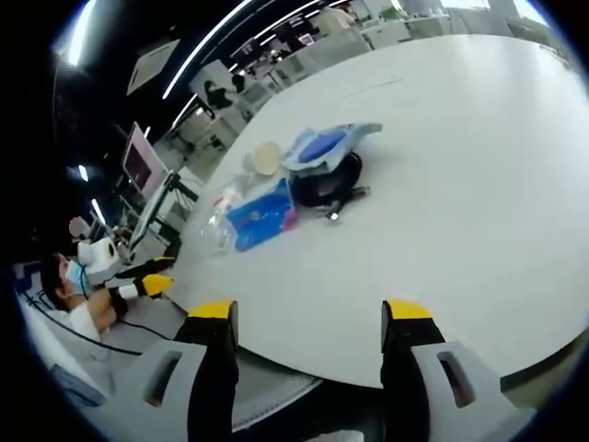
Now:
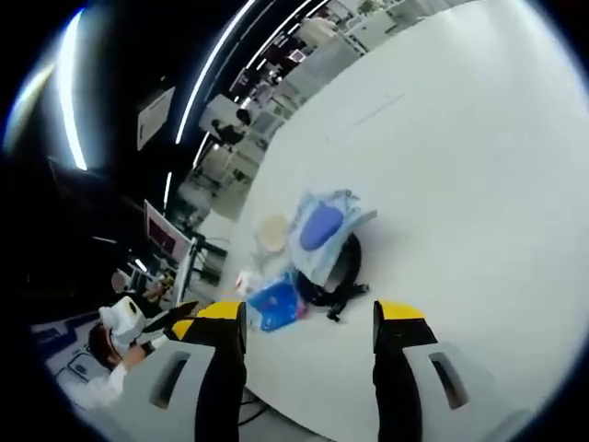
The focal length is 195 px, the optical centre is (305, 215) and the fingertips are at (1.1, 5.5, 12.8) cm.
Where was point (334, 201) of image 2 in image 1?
[336, 130]
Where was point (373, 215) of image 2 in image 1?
[378, 128]
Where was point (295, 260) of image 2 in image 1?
[292, 167]
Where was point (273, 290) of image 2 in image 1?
[258, 203]
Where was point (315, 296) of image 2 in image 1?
[311, 197]
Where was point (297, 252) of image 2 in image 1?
[294, 165]
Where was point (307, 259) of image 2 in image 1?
[309, 163]
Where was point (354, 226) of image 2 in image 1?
[364, 131]
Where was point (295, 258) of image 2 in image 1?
[292, 167]
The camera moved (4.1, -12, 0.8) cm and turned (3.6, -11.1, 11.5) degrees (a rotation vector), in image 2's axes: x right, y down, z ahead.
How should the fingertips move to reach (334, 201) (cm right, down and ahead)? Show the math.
In image 1: (336, 130)
Lens distortion: too large to triangulate
Depth ≈ 31.1 cm
Right of the camera = (x − centre x) × depth / focal length = (334 − 305) × 31.1 / 195 = 4.6 cm
Down from the camera = (y − centre y) × depth / focal length = (201 − 215) × 31.1 / 195 = -2.2 cm
Offset = (right, down, depth) − fingertips = (4.6, -2.2, 31.1) − (1.1, 5.5, 12.8) = (3.5, -7.7, 18.3) cm
Would closing now pinch that exact spot? no
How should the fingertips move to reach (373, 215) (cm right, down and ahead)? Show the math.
In image 1: (378, 128)
Lens distortion: too large to triangulate
Depth ≈ 20.1 cm
Right of the camera ≈ 7.3 cm
Down from the camera ≈ 0.1 cm
Offset = (right, down, depth) − fingertips = (7.3, 0.1, 20.1) − (1.1, 5.5, 12.8) = (6.2, -5.4, 7.3) cm
Would closing now pinch that exact spot? no
